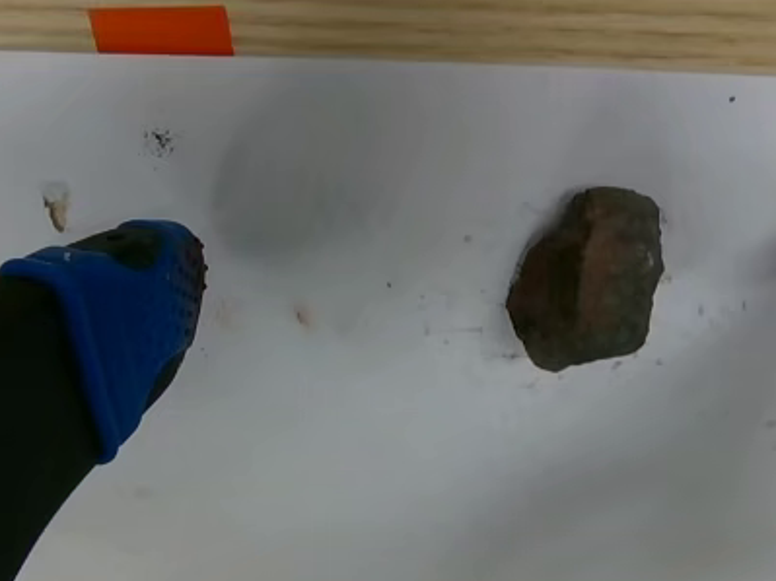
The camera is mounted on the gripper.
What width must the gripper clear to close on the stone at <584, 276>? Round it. around 2 cm
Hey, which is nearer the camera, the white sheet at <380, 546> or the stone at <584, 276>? the stone
